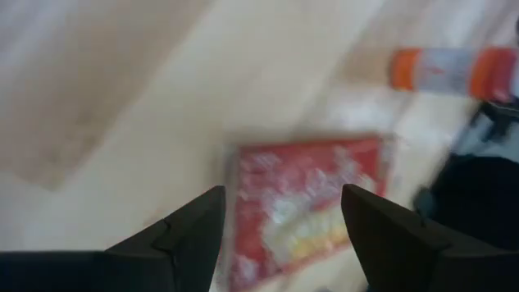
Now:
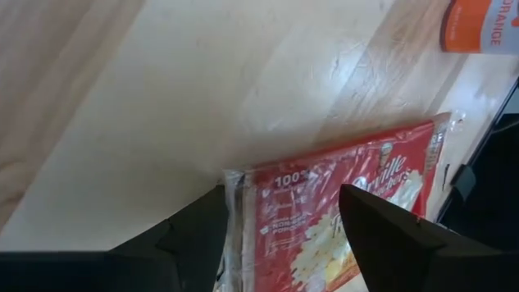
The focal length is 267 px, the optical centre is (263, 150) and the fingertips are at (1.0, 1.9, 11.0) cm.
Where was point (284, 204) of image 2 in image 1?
[260, 178]
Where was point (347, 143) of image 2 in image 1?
[310, 142]
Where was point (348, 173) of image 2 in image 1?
[313, 165]
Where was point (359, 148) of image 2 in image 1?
[321, 148]
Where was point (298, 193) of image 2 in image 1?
[271, 171]
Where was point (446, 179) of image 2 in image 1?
[401, 191]
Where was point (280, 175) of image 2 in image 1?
[259, 156]
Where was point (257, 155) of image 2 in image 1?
[243, 138]
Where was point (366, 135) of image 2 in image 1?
[326, 140]
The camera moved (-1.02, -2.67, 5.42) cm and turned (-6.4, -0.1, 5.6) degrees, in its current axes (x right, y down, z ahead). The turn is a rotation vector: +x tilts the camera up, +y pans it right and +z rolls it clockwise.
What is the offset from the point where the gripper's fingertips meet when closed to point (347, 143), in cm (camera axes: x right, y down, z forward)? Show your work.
In image 1: (310, 142)
Lens distortion: small
Without the rotation = (310, 142) rotated by (6.4, 0.1, -5.6) degrees = (308, 107)
Shift in x = 308 - 347 = -39 px
Pixels from centre = 308 - 263 = 45 px
Depth = (focal length * move right - pixels from centre * move ahead) / shift = (267 * (-1.02) - 45 * 5.42) / (-39) = (-272.34 - 243.9) / (-39) = -516.24 / (-39) = 13.2 cm
Right of the camera = (x - centre x) * depth / focal length = (347 - 263) * 13.2 / 267 = 4.2 cm
Down from the camera = (y - centre y) * depth / focal length = (143 - 150) * 13.2 / 267 = -0.3 cm
Offset = (right, down, depth) - fingertips = (4.2, -0.3, 13.2) - (1.0, 1.9, 11.0) = (3.2, -2.2, 2.2) cm
Would closing now pinch that exact spot? no
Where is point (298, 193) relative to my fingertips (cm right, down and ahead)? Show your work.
In image 1: (271, 171)
Lens distortion: small
Without the rotation = (271, 171) rotated by (6.4, 0.1, -5.6) degrees = (272, 140)
Shift in y = 140 - 193 = -53 px
Pixels from centre = 140 - 150 = -10 px
Depth = (focal length * move down - pixels from centre * move ahead) / shift = (267 * (-2.67) - (-10) * 5.42) / (-53) = (-712.89 - (-54.2)) / (-53) = -658.69 / (-53) = 12.4 cm
Right of the camera = (x - centre x) * depth / focal length = (298 - 263) * 12.4 / 267 = 1.6 cm
Down from the camera = (y - centre y) * depth / focal length = (193 - 150) * 12.4 / 267 = 2.0 cm
Offset = (right, down, depth) - fingertips = (1.6, 2.0, 12.4) - (1.0, 1.9, 11.0) = (0.6, 0.1, 1.4) cm
Would closing now pinch that exact spot? maybe
